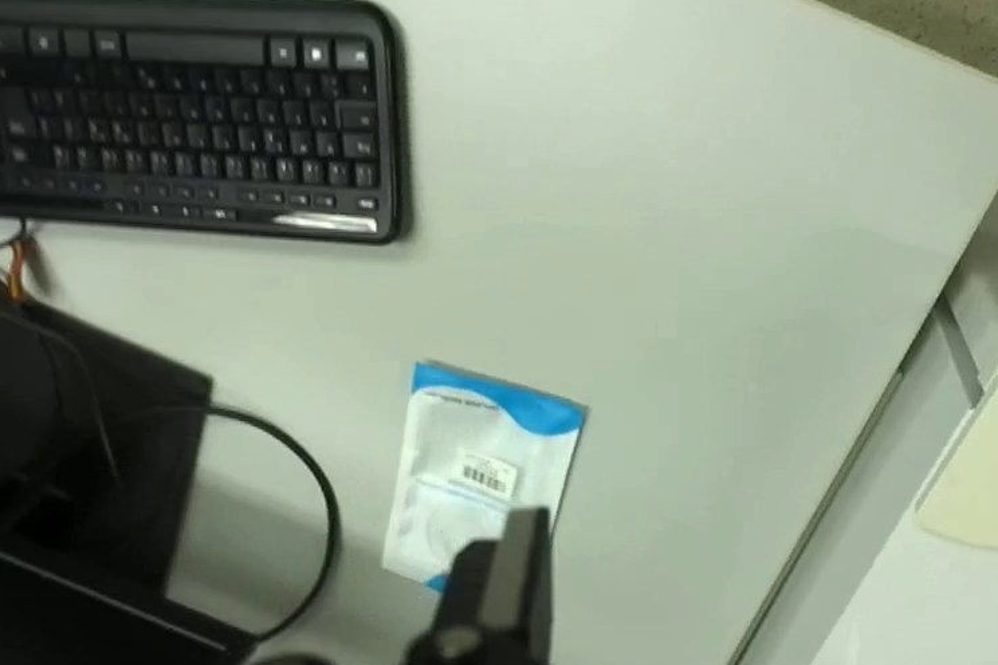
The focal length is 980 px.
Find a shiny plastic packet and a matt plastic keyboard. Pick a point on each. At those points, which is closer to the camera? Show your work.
Shiny plastic packet: pixel (483, 477), depth ≈ 79.1 cm
Matt plastic keyboard: pixel (106, 121), depth ≈ 71.1 cm
Depths: 71.1 < 79.1
Closer: matt plastic keyboard
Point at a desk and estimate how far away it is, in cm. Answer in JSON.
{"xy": [716, 354], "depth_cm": 71.9}
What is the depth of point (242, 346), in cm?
78.5
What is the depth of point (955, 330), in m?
0.658
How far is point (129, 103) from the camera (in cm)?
70.3
